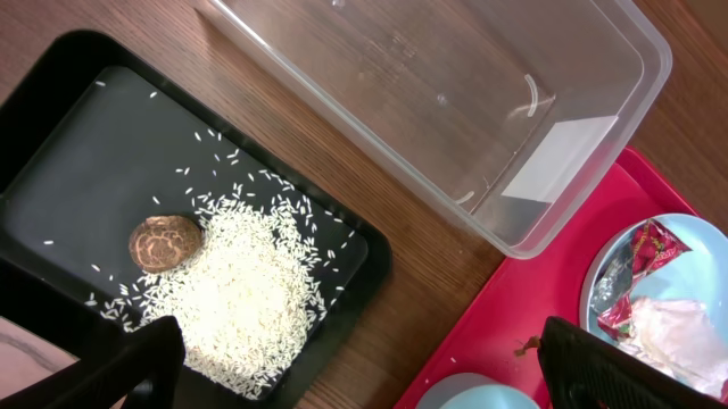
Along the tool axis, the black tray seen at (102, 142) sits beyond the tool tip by 19.5 centimeters.
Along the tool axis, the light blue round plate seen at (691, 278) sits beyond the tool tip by 23.3 centimeters.
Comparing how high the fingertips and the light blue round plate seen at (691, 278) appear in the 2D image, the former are lower.
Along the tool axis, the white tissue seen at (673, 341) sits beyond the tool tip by 16.8 centimeters.
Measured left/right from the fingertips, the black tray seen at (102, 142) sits 19.6 centimeters left.
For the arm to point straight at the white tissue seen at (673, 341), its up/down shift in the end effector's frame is 17.9 centimeters down.
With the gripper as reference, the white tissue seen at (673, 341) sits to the right.
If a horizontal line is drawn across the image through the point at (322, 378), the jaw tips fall above it.
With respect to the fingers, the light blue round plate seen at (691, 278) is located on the right.
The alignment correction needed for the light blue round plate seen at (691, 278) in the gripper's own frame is 33.5 centimeters right and 16.0 centimeters down.
